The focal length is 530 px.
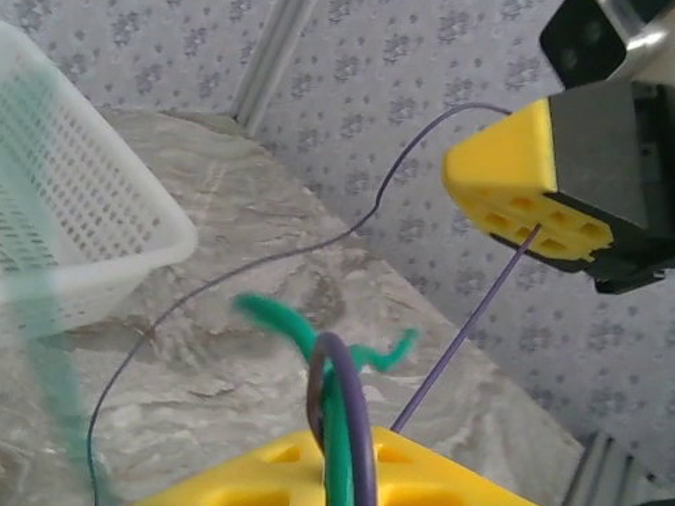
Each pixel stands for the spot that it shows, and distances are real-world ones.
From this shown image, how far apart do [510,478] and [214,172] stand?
503 mm

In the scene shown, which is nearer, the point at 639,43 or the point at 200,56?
the point at 639,43

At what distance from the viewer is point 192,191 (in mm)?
639

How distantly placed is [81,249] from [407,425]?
13.24 inches

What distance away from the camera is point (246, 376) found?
45.4cm

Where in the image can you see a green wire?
[349, 480]

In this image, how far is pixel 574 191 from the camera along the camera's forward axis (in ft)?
0.576

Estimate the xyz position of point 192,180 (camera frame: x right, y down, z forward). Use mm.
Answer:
(-181, -90, 659)

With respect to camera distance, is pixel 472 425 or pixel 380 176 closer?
pixel 472 425

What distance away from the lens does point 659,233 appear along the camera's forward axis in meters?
0.180

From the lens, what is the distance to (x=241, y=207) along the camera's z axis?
0.664 m

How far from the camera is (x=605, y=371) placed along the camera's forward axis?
675 mm

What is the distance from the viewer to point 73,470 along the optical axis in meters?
0.322

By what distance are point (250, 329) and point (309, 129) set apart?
1.512 feet

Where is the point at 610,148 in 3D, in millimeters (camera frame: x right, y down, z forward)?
(93, -36, 182)

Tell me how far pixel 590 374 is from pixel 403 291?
0.859ft

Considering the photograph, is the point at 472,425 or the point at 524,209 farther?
the point at 472,425

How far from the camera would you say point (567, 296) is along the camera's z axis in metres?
0.689
